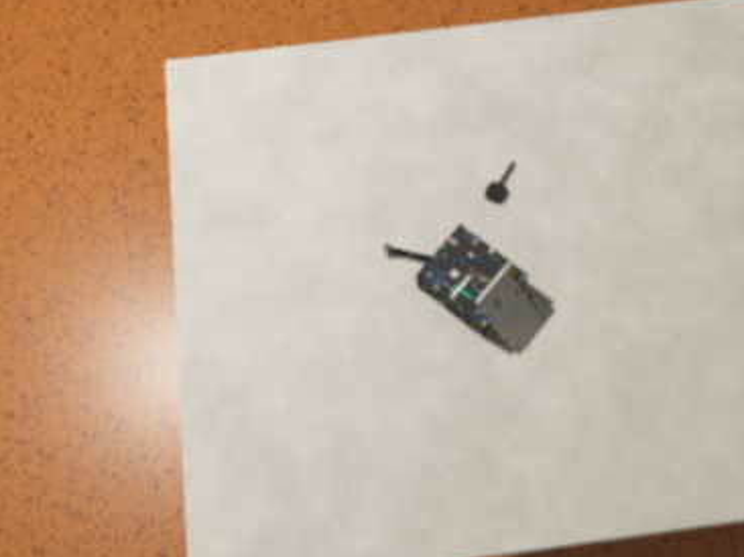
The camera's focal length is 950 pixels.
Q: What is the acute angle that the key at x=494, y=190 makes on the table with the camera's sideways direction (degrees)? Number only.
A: 59
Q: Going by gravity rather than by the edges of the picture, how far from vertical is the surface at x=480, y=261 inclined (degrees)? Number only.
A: 90
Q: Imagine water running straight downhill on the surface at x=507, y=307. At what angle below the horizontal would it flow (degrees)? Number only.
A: 49
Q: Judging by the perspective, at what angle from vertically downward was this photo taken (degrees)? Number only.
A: 20
